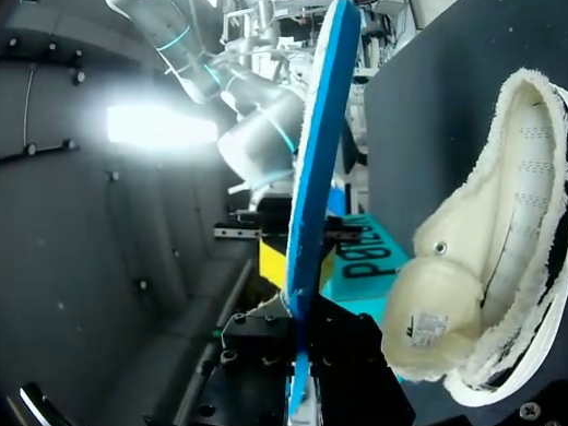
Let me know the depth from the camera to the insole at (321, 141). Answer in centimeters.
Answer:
Around 6.3 centimeters.
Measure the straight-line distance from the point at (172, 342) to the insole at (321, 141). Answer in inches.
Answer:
They're about 132.7 inches apart.
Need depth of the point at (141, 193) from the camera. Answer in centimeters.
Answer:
That's 266.7 centimeters.
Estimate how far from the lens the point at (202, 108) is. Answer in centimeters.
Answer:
I'd say 376.4 centimeters.
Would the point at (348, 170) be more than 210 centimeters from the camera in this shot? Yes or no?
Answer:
No
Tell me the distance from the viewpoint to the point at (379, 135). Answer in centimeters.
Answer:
Roughly 50.1 centimeters.
